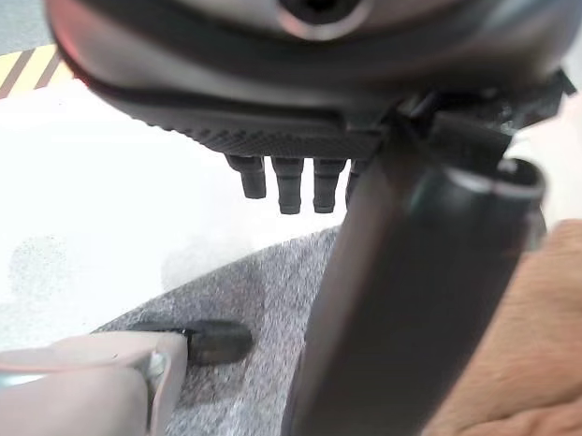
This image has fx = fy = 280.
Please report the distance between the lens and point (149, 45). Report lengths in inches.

Around 2.0in.

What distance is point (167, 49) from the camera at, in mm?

51mm.

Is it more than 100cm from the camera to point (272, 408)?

No.

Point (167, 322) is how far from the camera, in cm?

Around 47.3cm.

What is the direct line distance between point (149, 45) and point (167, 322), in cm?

It comes to 50.1cm.

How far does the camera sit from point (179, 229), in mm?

It's about 519mm away.

